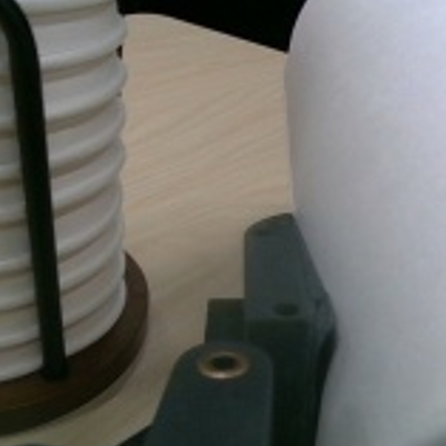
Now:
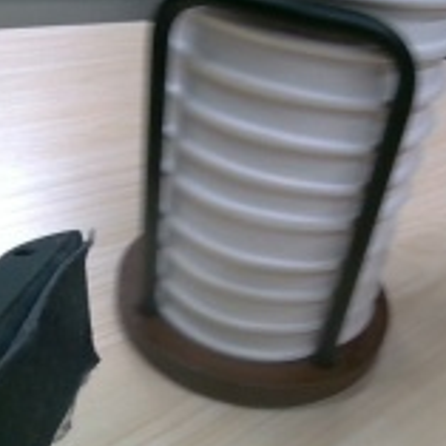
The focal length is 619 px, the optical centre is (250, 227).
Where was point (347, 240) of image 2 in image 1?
[27, 231]
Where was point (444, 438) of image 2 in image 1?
hidden
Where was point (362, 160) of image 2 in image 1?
[11, 135]
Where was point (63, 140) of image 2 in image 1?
out of view
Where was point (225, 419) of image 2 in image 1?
out of view
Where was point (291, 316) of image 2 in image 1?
out of view
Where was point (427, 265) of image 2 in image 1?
[211, 250]
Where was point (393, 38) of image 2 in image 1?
out of view
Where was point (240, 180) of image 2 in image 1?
out of view
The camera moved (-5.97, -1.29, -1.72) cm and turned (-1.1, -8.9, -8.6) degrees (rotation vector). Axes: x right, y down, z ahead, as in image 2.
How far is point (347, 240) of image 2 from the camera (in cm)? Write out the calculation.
Match in image 1: (27, 231)
Lens distortion: small
With the camera's turn undone = (27, 231) rotated by (1.1, 8.9, 8.6) degrees = (133, 194)
Disparity in x = 133 − 347 = -214 px
Pixels from centre = 133 − 250 = -117 px
Depth = (focal length × move right − pixels from centre × move ahead) / disparity = (619 × (-5.97) − (-117) × (-1.72)) / (-214) = (-3695.43 − 201.24) / (-214) = -3896.67 / (-214) = 18.2 cm
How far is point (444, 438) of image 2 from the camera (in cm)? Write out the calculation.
Match in image 1: hidden, so can't triangulate
Depth by eye ≈ 20.8 cm
